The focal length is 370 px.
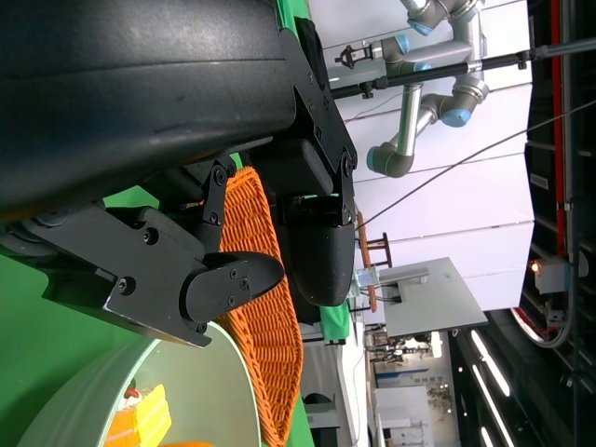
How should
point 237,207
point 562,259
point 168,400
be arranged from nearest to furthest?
point 168,400 < point 237,207 < point 562,259

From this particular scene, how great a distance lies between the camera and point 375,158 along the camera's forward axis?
62.32 inches

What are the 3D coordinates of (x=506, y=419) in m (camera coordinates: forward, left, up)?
(5.106, -2.870, -2.776)

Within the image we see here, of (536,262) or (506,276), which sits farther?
(536,262)

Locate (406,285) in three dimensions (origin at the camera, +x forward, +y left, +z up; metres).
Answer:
(1.559, -0.437, -0.261)

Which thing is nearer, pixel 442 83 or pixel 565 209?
pixel 442 83

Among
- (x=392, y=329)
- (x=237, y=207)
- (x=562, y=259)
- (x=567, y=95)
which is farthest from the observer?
(x=562, y=259)

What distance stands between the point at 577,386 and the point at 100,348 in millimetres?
5386

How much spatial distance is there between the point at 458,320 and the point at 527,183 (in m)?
1.065

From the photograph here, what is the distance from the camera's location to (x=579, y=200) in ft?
11.192

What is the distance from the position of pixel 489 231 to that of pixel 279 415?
1.936 meters

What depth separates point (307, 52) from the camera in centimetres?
114.4

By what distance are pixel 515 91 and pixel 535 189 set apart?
2793 mm

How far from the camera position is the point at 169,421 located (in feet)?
0.891

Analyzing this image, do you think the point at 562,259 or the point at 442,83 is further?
the point at 562,259

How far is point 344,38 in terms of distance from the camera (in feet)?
5.505

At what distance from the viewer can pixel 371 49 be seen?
1.361 metres

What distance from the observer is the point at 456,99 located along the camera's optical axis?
1556 millimetres

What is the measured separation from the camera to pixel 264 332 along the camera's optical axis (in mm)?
518

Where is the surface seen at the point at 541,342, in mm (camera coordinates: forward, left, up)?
(4585, -3027, -1504)

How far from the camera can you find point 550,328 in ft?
14.827

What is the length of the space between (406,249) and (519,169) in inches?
28.67

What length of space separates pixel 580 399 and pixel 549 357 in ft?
2.314
